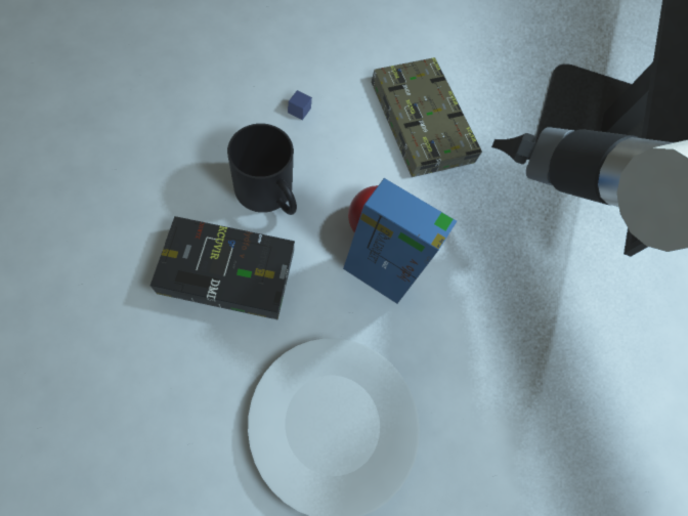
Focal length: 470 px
Between the box at (224, 267) and the mug at (261, 160), the distance is 18.7 centimeters.
In the comparison between the box at (224, 267) and the mug at (261, 160), the closer to the camera is the box.
Measured from the camera, pixel (314, 499) is 52.4 centimeters away.
Seen from the camera, pixel (522, 137) lies at a depth of 51.3 centimeters.
Looking through the camera, pixel (189, 226) is about 60.7 centimeters away.
Of pixel (291, 399) and pixel (563, 114), the one sitting further away is pixel (563, 114).
